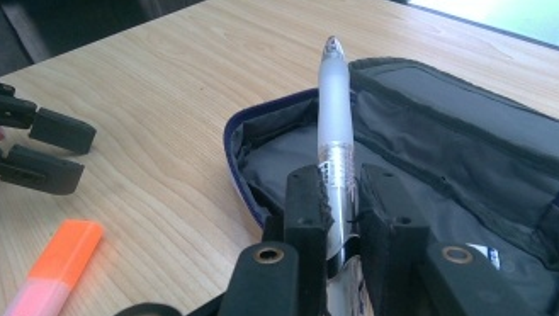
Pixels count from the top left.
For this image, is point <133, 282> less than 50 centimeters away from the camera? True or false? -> True
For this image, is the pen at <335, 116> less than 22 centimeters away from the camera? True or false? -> True
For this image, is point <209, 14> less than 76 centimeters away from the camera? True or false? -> True
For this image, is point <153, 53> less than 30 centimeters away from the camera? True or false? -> False
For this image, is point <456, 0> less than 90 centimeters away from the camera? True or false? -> False
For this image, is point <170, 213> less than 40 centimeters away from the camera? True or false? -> True
